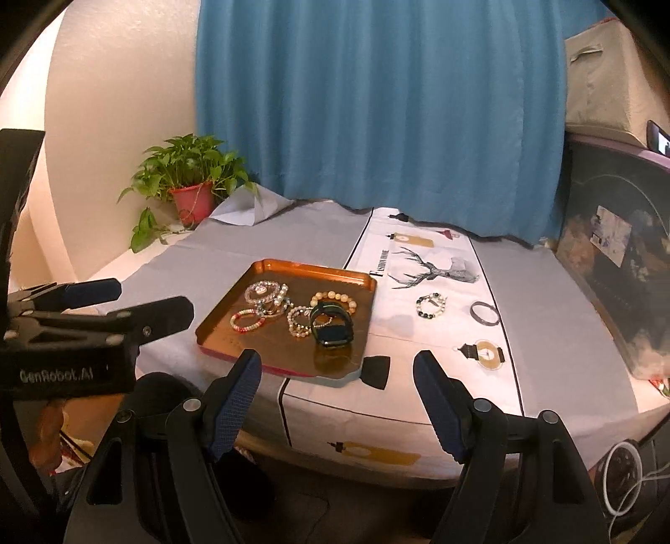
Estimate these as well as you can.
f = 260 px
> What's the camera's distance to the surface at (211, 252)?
Close to 23.7 in.
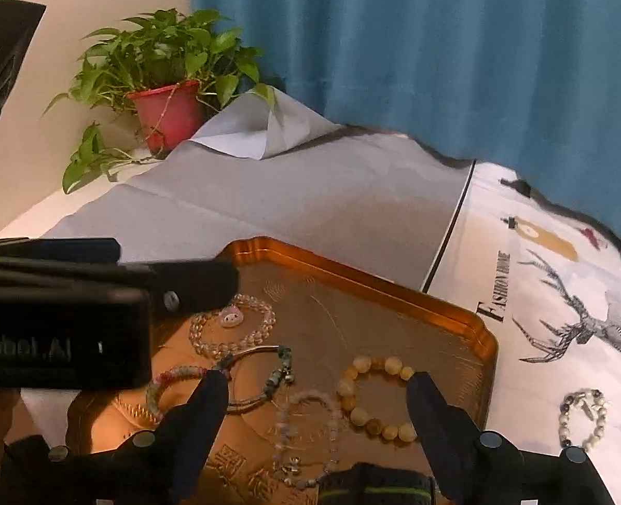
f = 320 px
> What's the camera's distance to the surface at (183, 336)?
Close to 9.3 in.
